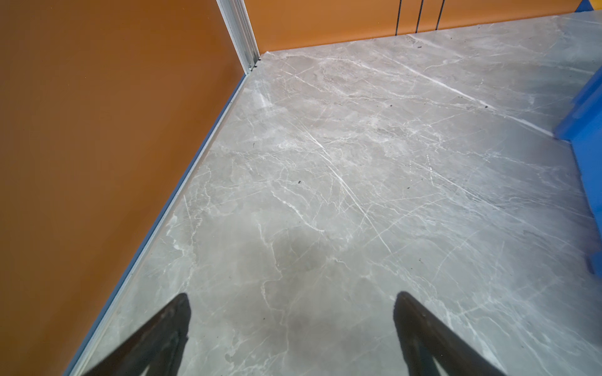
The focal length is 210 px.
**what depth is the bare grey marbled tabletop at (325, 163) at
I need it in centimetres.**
27.9 centimetres

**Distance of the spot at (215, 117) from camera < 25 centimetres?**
nope

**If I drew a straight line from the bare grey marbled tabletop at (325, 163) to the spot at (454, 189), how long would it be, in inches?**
5.6 inches

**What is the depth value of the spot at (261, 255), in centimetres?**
22.8 centimetres

